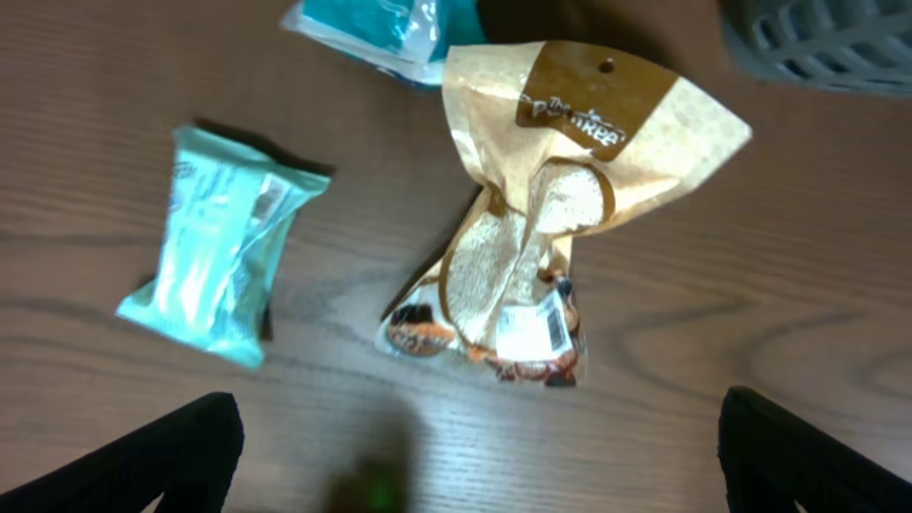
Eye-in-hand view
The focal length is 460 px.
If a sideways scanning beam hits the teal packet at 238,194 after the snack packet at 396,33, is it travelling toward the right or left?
left
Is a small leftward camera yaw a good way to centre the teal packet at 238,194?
yes
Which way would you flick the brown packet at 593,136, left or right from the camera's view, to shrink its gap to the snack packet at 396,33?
left
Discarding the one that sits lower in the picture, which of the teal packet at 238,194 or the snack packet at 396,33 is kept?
the snack packet
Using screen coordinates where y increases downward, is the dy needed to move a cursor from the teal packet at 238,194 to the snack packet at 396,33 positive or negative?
negative
